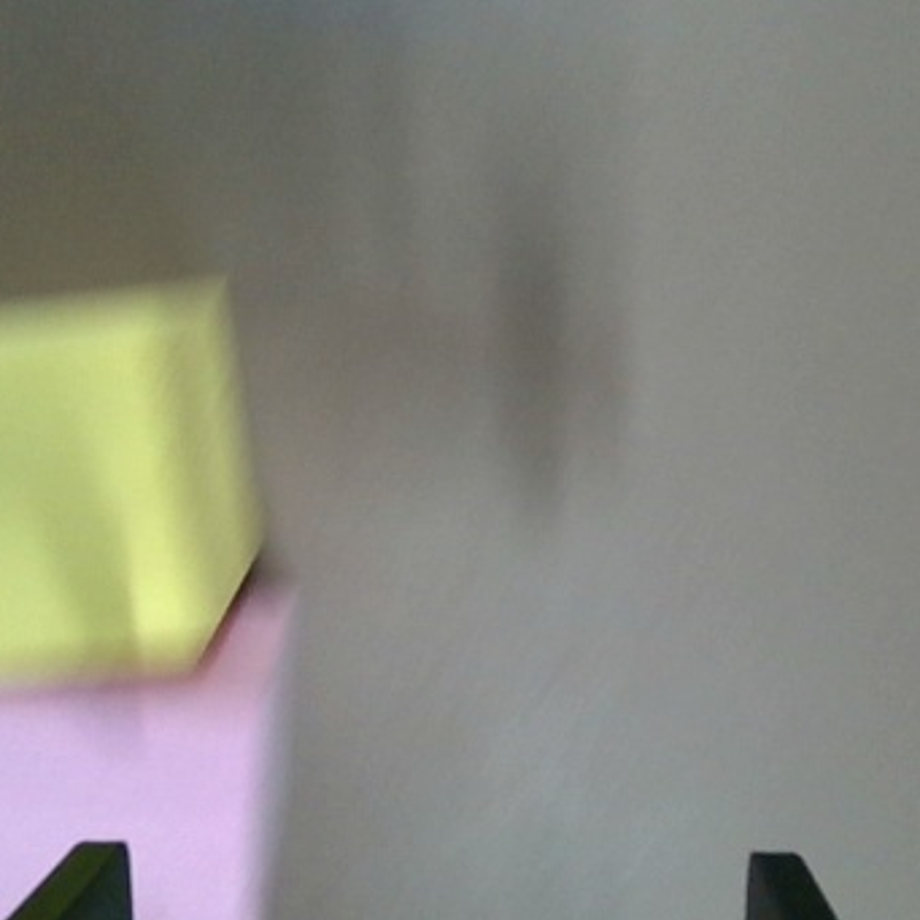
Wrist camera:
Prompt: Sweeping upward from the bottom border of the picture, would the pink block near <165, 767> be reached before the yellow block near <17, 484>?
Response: Yes.

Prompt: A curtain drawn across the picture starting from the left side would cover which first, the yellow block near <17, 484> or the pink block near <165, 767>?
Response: The yellow block.

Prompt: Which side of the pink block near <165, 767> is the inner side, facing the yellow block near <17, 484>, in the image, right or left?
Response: Left.

